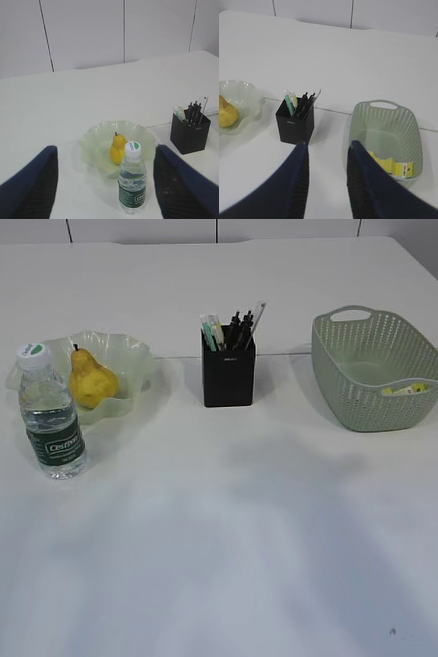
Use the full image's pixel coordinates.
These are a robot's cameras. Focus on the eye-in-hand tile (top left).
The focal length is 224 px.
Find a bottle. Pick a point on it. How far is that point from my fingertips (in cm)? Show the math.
Where the fingertips would meet: at (105, 160), depth ≈ 12.0 cm
Bottle: at (132, 180), depth ≈ 45.4 cm
Forward = object depth − fingertip depth = 45.4 − 12.0 = 33.4 cm
Right of the fingertips ≈ 6.0 cm
Down from the fingertips ≈ 12.7 cm
Straight-line distance = √(forward² + right² + down²) = √(33.4² + 6.0² + 12.7²) = 36.2 cm
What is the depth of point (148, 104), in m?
0.896
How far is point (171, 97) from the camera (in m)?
0.929
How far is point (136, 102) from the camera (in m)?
0.914
